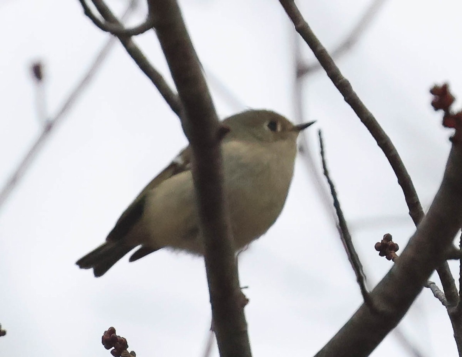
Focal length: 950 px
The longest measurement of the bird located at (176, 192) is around 10 cm.
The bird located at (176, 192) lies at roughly 33 cm from the camera.
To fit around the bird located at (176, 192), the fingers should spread 4 cm.
